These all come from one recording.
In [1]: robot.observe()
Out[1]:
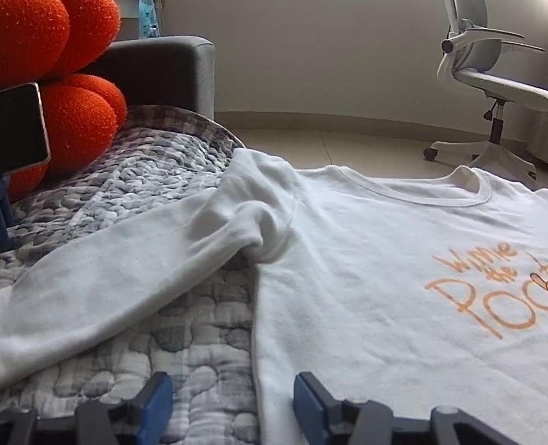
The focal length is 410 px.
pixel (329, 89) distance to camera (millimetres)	2073
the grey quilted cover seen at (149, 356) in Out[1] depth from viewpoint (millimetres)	173
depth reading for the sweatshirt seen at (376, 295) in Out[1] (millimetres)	219
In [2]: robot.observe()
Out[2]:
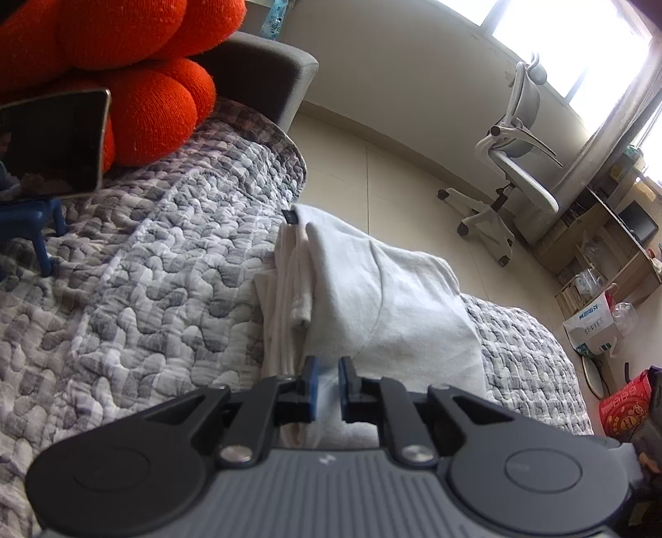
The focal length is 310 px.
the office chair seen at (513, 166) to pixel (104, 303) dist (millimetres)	1754
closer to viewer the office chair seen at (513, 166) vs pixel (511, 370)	pixel (511, 370)
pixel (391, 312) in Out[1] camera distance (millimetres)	207
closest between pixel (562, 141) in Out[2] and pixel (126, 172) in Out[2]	pixel (126, 172) in Out[2]
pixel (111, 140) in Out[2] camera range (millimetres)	210
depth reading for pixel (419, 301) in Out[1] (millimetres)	216
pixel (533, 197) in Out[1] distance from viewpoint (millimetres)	367
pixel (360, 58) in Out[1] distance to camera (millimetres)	1994
